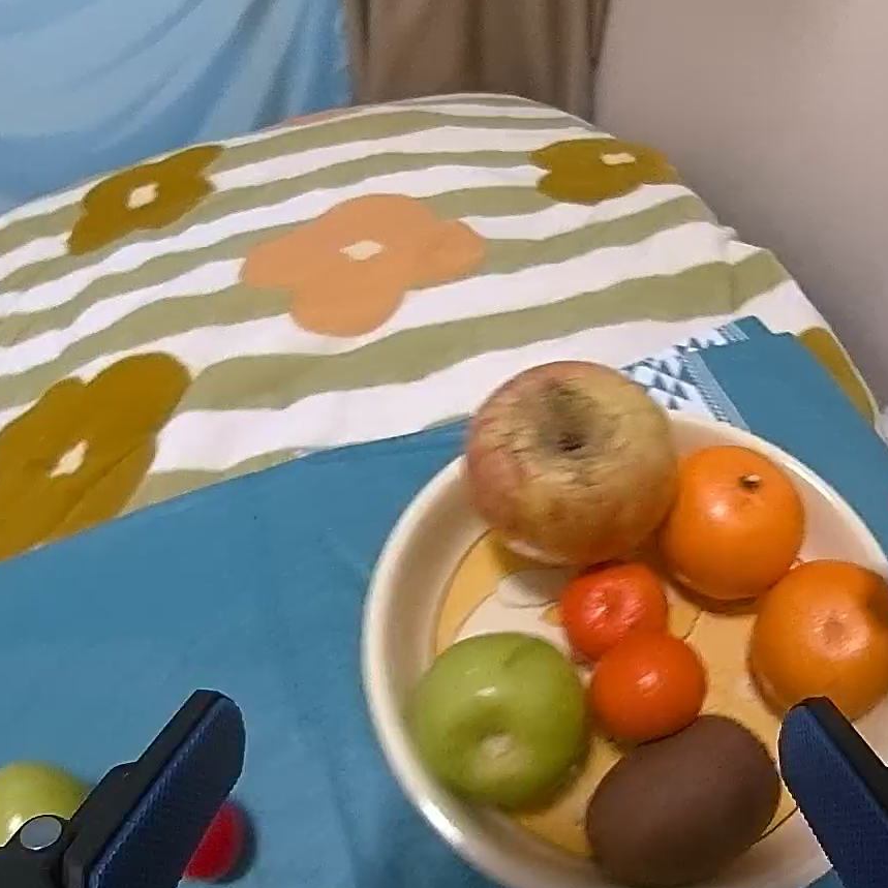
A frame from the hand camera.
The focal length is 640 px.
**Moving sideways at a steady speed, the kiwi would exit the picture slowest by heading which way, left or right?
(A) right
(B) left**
B

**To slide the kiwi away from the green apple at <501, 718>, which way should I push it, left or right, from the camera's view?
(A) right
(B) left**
A

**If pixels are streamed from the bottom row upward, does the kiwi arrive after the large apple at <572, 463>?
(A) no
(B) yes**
A

